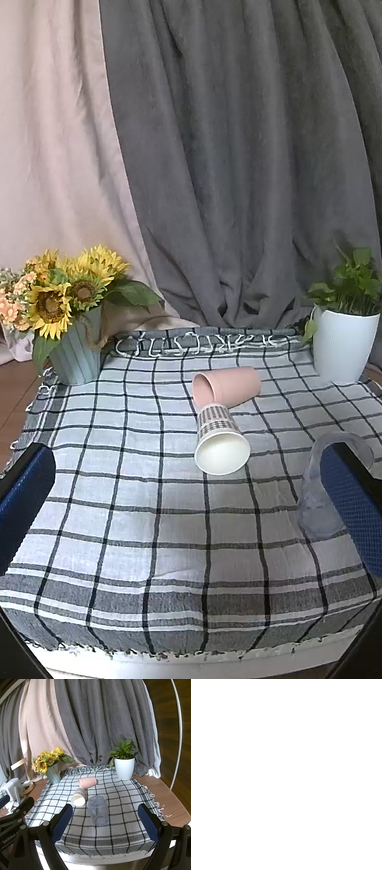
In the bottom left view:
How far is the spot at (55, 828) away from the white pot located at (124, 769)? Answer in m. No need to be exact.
0.55
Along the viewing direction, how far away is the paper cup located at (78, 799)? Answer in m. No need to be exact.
0.43
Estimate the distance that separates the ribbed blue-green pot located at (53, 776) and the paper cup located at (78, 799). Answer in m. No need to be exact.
0.36
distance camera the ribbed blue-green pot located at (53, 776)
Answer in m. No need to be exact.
0.66
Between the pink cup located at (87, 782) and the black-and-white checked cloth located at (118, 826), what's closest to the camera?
black-and-white checked cloth
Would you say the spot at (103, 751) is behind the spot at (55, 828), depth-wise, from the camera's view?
Yes.
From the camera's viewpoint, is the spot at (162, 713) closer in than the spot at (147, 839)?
No.
